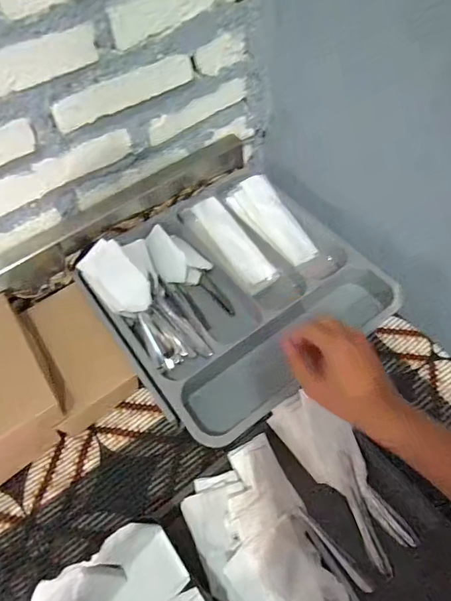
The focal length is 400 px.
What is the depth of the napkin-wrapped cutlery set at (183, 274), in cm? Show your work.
Opposite edges: (145, 238), (235, 314)
True size ~ 17.0 cm
Apparent size = sqrt((235 - 145)**2 + (314 - 238)**2) = 118 px
Distance from the camera = focal length * true size / apparent size = 400 * 17.0 / 118 = 57.6 cm
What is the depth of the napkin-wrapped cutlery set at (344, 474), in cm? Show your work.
Opposite edges: (294, 393), (410, 547)
True size ~ 20.7 cm
Apparent size = sqrt((410 - 294)**2 + (547 - 393)**2) = 193 px
Distance from the camera = focal length * true size / apparent size = 400 * 20.7 / 193 = 42.9 cm
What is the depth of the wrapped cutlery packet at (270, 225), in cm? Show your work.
Opposite edges: (240, 182), (314, 258)
True size ~ 15.9 cm
Apparent size = sqrt((314 - 240)**2 + (258 - 182)**2) = 106 px
Distance from the camera = focal length * true size / apparent size = 400 * 15.9 / 106 = 60.0 cm
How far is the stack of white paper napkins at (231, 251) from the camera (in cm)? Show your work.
Opposite edges: (195, 204), (266, 287)
True size ~ 16.0 cm
Apparent size = sqrt((266 - 195)**2 + (287 - 204)**2) = 109 px
Distance from the camera = focal length * true size / apparent size = 400 * 16.0 / 109 = 58.7 cm
